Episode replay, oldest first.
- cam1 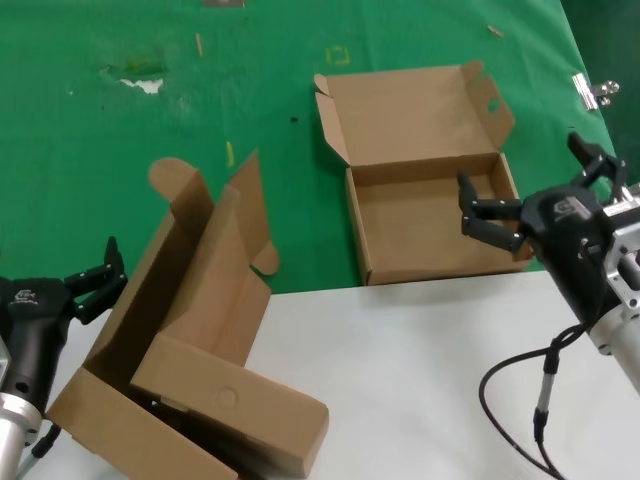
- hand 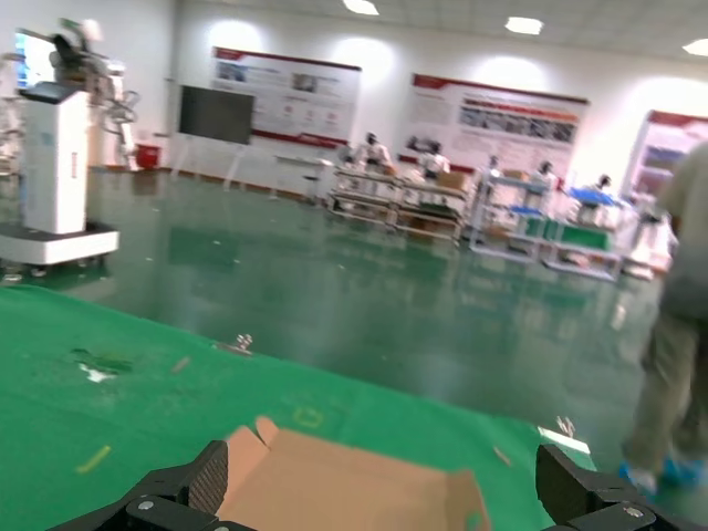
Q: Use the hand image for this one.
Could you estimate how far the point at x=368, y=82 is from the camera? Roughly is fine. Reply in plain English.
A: Relative to the camera, the point at x=368, y=82 sits at a depth of 20 feet.
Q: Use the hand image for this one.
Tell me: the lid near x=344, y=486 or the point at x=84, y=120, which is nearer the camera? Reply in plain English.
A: Of the lid near x=344, y=486 and the point at x=84, y=120, nearest the camera position is the lid near x=344, y=486.
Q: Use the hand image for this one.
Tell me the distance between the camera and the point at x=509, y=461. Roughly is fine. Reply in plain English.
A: The camera is separated from the point at x=509, y=461 by 2 feet.
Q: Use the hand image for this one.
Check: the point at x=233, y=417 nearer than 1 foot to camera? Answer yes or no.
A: no
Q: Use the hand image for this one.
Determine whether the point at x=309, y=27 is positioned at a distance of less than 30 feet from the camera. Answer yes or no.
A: yes
